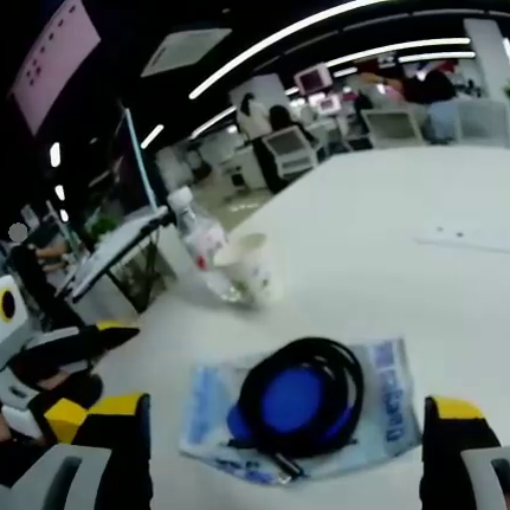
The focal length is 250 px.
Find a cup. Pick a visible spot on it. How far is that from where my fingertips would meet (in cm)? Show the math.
Where the fingertips would meet: at (303, 391), depth: about 12.8 cm
Cup: at (236, 265), depth: about 28.4 cm
Ahead = object depth - fingertip depth = 28.4 - 12.8 = 15.6 cm
Right of the fingertips: about -6.5 cm
Down from the fingertips: about -8.2 cm
Straight-line distance = sqrt(ahead^2 + right^2 + down^2) = sqrt(15.6^2 + (-6.5)^2 + (-8.2)^2) = 18.8 cm
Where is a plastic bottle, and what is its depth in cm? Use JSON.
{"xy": [201, 231], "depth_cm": 30.6}
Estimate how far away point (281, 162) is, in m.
2.522
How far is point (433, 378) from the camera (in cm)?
17.1
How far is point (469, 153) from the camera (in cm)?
50.2
